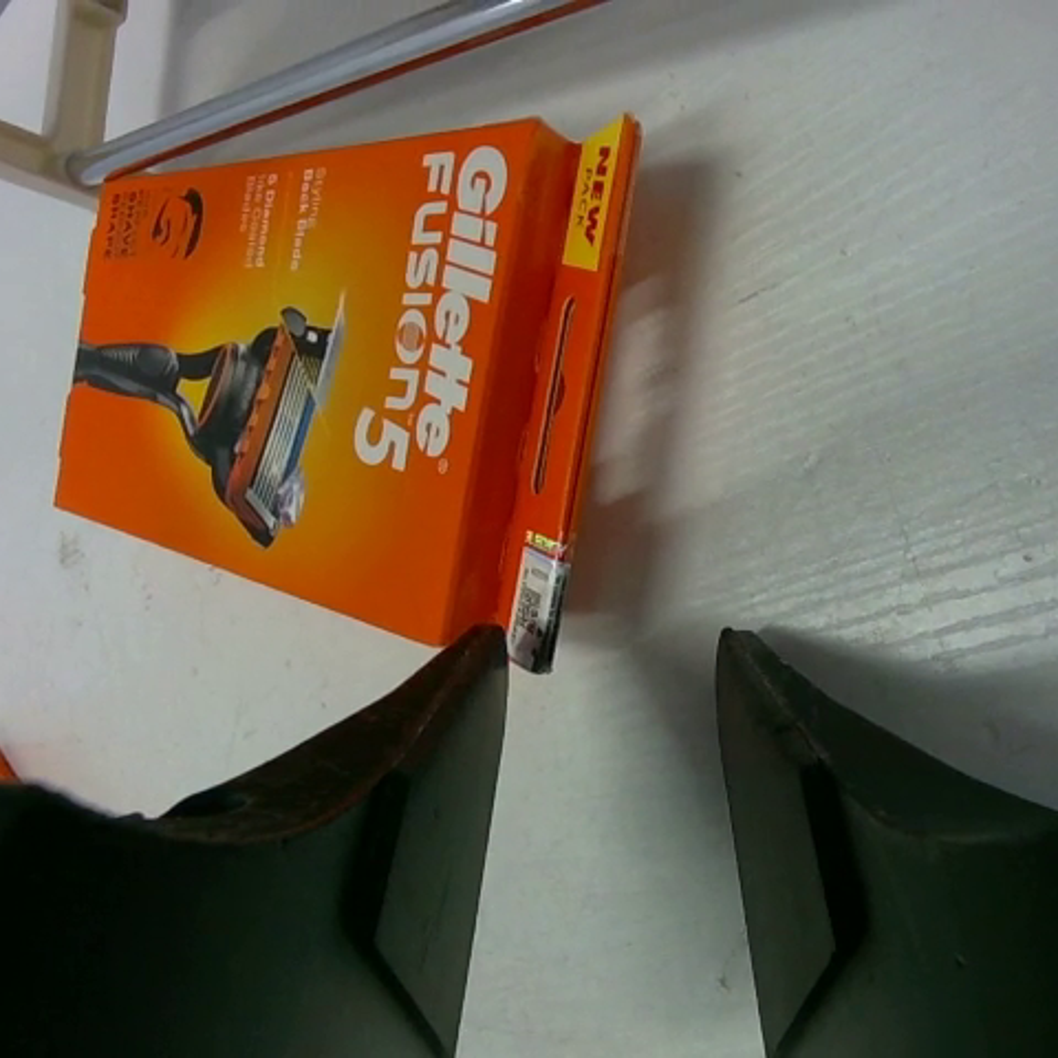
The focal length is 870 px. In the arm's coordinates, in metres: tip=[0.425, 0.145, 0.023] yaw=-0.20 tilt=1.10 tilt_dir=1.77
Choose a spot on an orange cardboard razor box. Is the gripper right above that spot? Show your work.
Orange cardboard razor box: pixel (340, 358)
Where the gripper would land: (651, 633)
Offset right in the picture ≈ -0.063 m
Offset up in the picture ≈ 0.057 m
Picture right, in the arm's axes = (cos(yaw), sin(yaw)) = (cos(-0.20), sin(-0.20)) = (0.980, -0.199)
Picture up, in the arm's axes = (-sin(yaw), cos(yaw)) = (0.199, 0.980)
Move = offset right × picture right + offset up × picture up = -0.063 × (0.980, -0.199) + 0.057 × (0.199, 0.980) = (-0.050, 0.068) m
Target = tip + move = (0.425, 0.145) + (-0.050, 0.068) = (0.375, 0.213) m
Distance to move = √((-0.050)² + 0.068²) = 0.084 m
Lined up (within 0.02 m)? 0.084 ≥ 0.02, so no
